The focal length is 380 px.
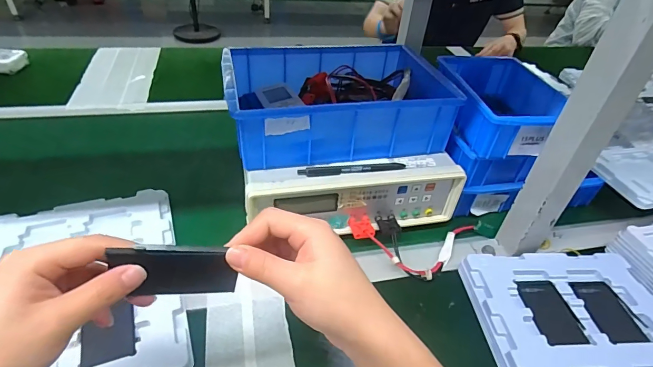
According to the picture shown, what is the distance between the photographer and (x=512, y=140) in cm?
47.1

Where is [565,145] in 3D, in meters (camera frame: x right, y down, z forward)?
(0.260, -0.041, 0.415)

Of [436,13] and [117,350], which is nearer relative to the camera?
[117,350]

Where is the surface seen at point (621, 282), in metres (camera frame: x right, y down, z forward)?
(0.366, 0.123, 0.471)

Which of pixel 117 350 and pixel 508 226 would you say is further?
pixel 508 226

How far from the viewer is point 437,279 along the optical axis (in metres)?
0.484

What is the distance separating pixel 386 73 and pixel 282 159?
10.73 inches

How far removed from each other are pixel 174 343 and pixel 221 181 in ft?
0.939

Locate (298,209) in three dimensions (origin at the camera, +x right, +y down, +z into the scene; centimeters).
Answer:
(-3.6, 3.2, 47.9)

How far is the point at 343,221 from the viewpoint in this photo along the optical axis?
512mm

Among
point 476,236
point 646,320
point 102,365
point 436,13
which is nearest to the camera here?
point 102,365

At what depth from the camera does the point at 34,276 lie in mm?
207

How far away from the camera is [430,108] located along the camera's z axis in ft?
1.558

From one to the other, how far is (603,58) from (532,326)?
0.936 ft

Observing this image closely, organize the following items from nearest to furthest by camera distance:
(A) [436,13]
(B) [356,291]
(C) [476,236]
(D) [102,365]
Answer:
(B) [356,291] < (D) [102,365] < (C) [476,236] < (A) [436,13]

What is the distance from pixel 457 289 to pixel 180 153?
493mm

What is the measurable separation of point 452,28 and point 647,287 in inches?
39.54

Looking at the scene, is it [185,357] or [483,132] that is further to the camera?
[483,132]

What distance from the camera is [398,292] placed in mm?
469

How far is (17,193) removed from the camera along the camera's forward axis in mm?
545

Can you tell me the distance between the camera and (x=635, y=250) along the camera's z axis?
1.649ft

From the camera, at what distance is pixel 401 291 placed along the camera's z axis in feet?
1.543

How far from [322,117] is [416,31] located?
41.8cm
